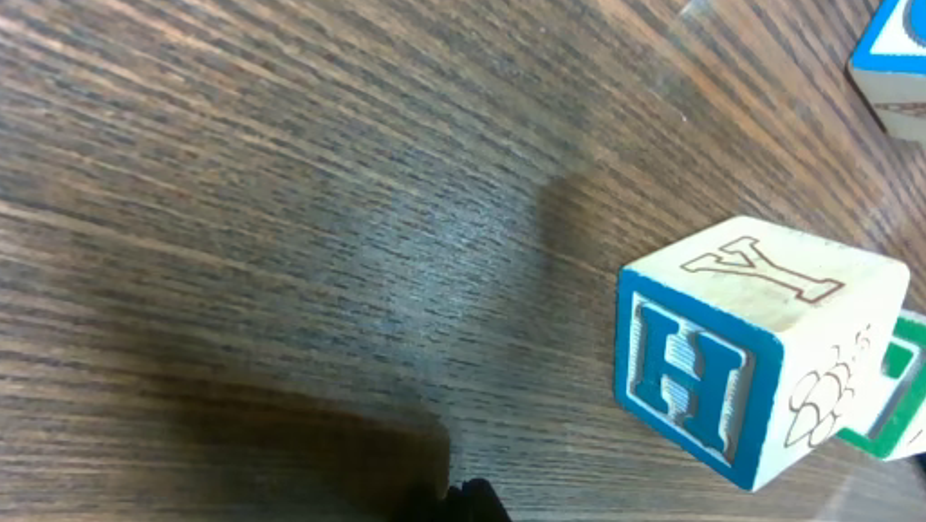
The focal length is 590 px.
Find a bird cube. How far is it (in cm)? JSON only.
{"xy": [760, 304], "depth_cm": 8.1}
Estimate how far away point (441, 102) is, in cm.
7.0
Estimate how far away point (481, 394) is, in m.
0.094
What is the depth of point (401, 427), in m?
0.087
